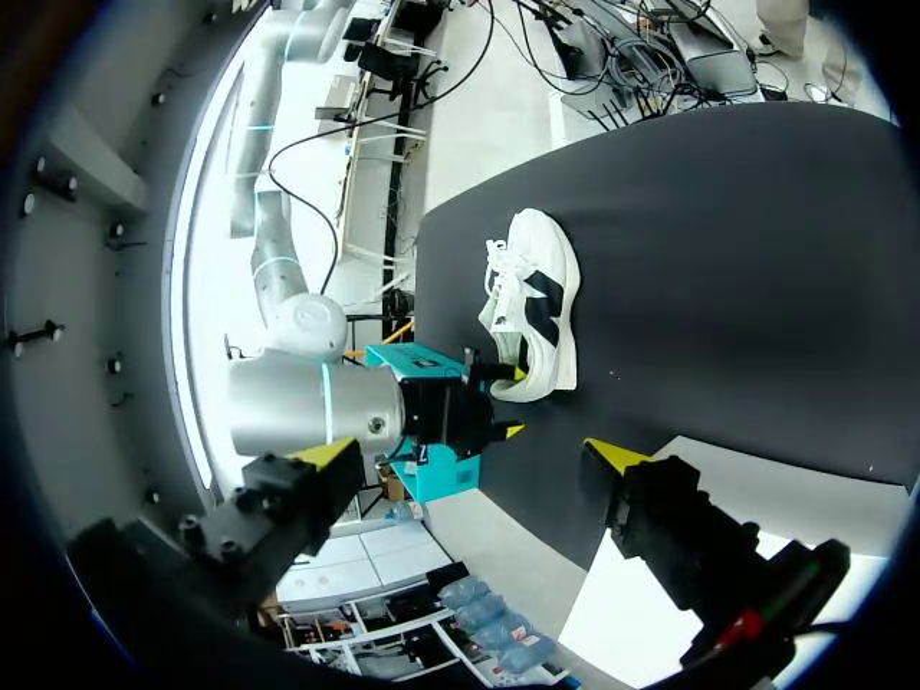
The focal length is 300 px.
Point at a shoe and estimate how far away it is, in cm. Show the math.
Position in the image: (532, 283)
Opposite edges: (487, 304), (571, 307)
Size in the image = √((571 − 487)² + (307 − 304)²) = 84 px
Actual size ≈ 12.2 cm
Distance from the camera = focal length × actual size ÷ size in the image = 300 × 12.2 ÷ 84 = 43.6 cm
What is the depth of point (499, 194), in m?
0.555
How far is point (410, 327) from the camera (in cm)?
266.5
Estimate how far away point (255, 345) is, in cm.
266.1
